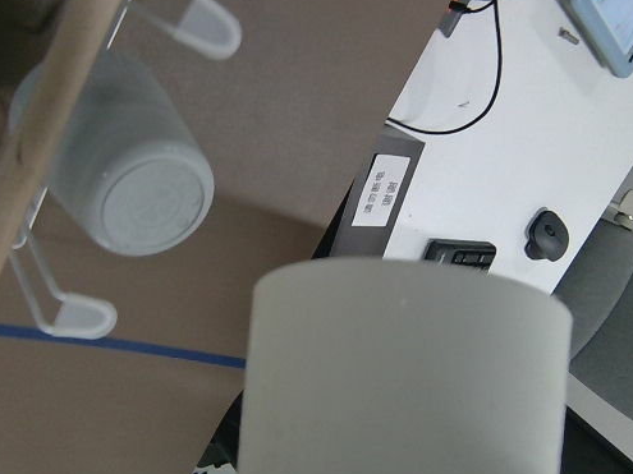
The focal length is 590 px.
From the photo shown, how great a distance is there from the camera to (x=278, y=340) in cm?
12.9

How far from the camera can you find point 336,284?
4.76 inches

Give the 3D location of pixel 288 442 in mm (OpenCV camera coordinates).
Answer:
(-6, 41, 119)

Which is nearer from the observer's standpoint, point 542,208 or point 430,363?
point 430,363

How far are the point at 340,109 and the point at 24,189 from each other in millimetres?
318

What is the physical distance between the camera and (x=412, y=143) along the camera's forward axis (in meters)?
0.600

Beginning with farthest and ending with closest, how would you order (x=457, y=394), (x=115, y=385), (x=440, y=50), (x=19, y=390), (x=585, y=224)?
(x=585, y=224) > (x=440, y=50) > (x=115, y=385) > (x=19, y=390) > (x=457, y=394)

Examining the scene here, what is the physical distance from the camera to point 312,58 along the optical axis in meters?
0.446

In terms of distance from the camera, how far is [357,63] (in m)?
0.470

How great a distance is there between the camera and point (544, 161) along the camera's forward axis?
2.852 ft

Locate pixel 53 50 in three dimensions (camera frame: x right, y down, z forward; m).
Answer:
(-0.085, -0.060, 0.190)

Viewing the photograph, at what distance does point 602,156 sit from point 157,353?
78.9cm

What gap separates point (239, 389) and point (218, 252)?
6.39 inches

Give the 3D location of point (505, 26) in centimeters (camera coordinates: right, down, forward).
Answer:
(22.3, -24.9, 69.3)

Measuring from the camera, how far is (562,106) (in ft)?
2.726

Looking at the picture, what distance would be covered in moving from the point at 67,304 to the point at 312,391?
0.170 metres

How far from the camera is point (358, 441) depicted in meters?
0.110

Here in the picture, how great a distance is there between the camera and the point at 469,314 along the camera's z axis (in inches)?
4.49

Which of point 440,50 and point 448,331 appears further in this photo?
point 440,50

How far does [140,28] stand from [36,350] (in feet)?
0.792

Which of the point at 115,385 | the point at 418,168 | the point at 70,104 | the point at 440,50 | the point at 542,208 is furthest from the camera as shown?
the point at 542,208

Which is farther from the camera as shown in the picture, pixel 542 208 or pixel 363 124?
pixel 542 208

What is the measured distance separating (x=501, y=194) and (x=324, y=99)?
463 millimetres
